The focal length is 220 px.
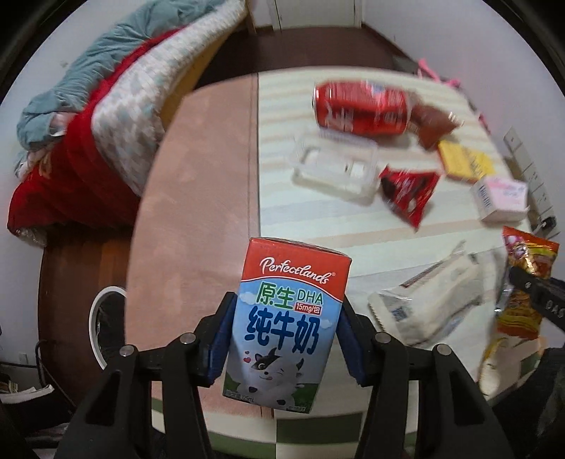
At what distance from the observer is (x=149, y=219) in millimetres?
237

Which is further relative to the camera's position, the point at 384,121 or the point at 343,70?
the point at 343,70

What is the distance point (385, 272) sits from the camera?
0.590ft

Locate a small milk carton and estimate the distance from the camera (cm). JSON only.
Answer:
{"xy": [286, 325], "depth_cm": 8.9}

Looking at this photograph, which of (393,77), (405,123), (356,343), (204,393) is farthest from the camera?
(393,77)

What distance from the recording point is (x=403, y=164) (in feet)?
0.701

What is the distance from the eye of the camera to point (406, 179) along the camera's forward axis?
0.536ft

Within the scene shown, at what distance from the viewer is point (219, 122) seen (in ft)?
0.907

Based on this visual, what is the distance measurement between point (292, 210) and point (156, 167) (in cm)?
21.9

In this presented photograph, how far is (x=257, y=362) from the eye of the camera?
85 millimetres

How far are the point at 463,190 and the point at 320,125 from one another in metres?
0.193

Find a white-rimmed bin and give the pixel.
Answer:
[106,325]

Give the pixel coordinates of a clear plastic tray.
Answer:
[335,166]

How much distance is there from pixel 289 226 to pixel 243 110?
206 millimetres

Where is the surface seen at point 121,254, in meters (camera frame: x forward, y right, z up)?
(0.742, -0.707, -0.061)

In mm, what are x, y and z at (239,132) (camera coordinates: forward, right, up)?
(262, -61, 145)

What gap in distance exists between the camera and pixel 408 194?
0.551 feet

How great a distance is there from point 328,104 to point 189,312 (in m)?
0.259

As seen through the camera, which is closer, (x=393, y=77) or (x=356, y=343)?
(x=356, y=343)

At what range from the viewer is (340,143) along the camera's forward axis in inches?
9.19
